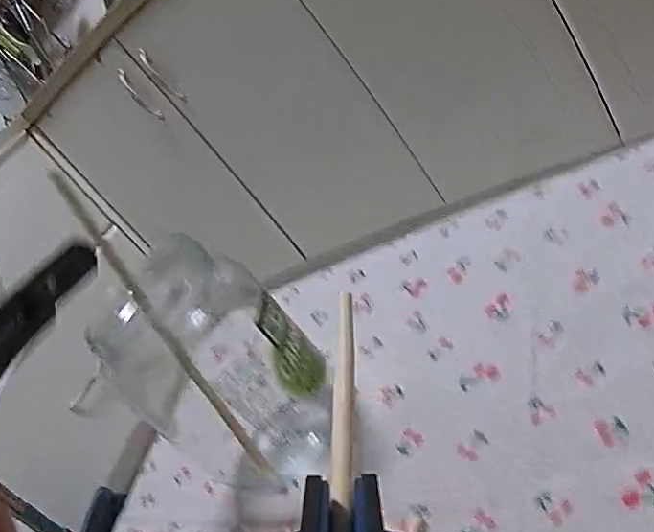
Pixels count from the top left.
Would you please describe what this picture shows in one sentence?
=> A gripper holds a light wooden stick over a floral-patterned surface, beside clear containers with another stick, with pale cabinets behind.
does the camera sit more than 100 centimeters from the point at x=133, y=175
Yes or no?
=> Yes
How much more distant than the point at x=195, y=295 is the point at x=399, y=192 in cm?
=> 90.1
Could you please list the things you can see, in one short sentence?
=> I can see clear containers, wooden sticks, a floral cloth, pale cabinets with metal handles, and dark gripper tips.
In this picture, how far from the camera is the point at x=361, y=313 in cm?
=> 33.8
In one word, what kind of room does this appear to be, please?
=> Kitchen
